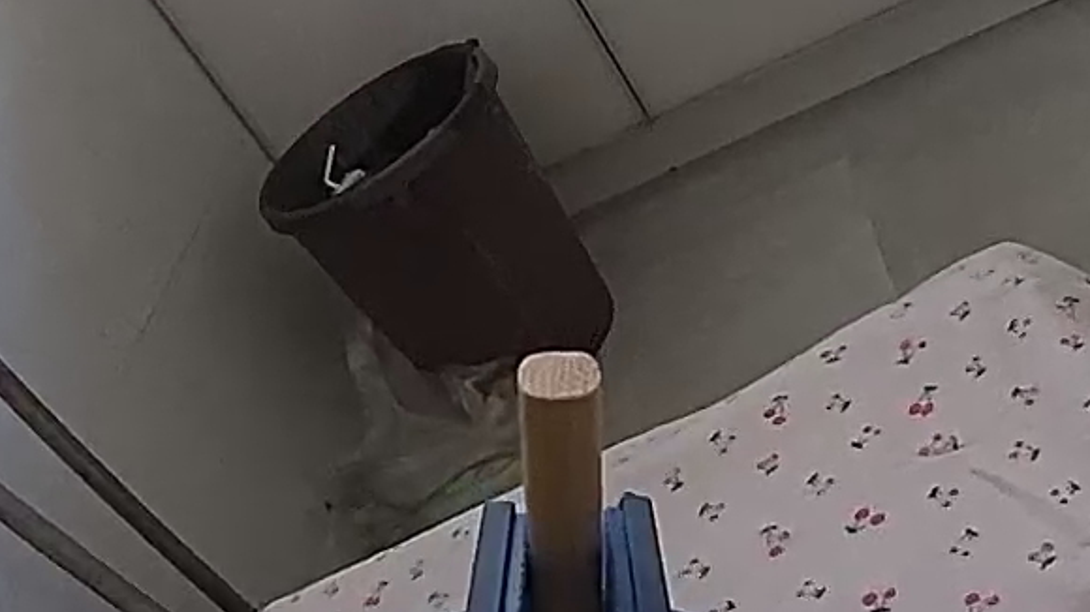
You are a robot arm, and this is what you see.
> Is the cloth at x=1043, y=537 farther from the right or left edge of the photo?
left
> Were the cloth at x=1043, y=537 exchanged with an item placed at the very middle of the picture, in which direction, left or right, would the item be carried?
right
